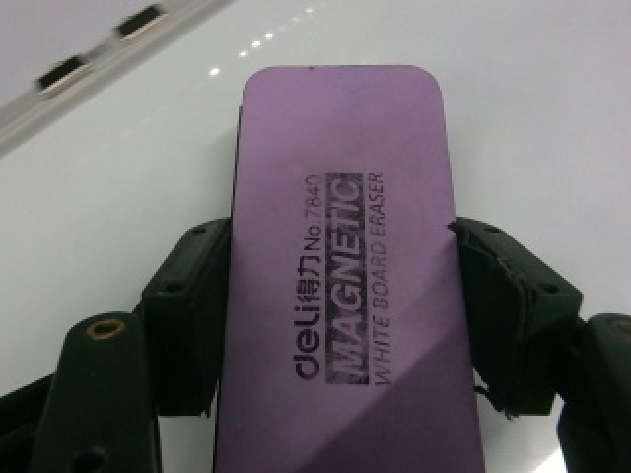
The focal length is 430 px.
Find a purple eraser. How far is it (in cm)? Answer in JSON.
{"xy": [348, 395], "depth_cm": 7.6}
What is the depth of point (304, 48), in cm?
15.0
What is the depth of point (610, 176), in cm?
12.5
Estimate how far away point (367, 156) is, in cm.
9.3
